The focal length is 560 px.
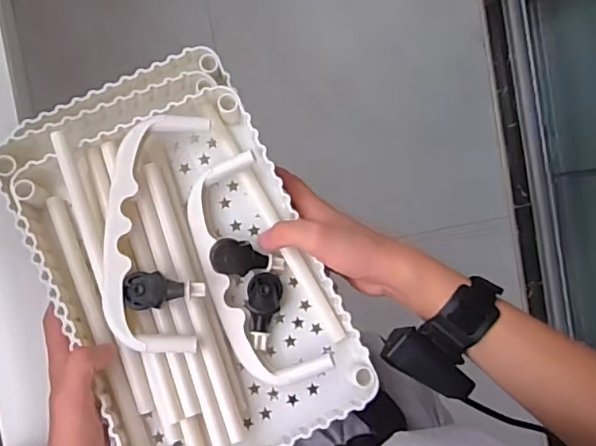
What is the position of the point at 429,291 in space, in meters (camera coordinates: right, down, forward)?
(0.099, 0.052, 0.423)

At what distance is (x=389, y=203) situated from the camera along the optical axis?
6.111 ft

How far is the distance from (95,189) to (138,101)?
95mm

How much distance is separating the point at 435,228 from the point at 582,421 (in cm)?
143.8

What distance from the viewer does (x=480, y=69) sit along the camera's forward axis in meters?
1.654

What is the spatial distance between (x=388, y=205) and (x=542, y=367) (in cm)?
148.0

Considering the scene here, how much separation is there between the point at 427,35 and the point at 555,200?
0.636m

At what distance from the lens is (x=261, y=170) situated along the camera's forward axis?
1.536ft

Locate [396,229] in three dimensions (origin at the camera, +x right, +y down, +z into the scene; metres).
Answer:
(0.329, 0.023, 1.874)

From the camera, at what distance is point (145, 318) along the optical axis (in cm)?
43.7

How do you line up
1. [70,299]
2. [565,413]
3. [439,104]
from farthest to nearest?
1. [439,104]
2. [70,299]
3. [565,413]

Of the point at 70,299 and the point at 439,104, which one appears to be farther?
the point at 439,104

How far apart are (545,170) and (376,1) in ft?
2.473

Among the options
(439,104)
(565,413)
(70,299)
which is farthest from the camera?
(439,104)

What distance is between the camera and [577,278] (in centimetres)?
169.1

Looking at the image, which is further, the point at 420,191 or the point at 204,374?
the point at 420,191

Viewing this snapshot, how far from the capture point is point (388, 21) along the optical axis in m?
1.804

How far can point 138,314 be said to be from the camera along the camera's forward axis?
43.7 centimetres

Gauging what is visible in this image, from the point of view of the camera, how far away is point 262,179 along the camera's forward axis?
472 mm

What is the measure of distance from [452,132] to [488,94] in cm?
15.1

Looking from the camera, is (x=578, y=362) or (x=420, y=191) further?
(x=420, y=191)

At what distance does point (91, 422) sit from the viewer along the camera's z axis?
1.342ft

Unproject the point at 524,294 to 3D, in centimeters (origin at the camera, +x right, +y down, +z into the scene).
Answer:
(69.8, 21.9, 172.2)
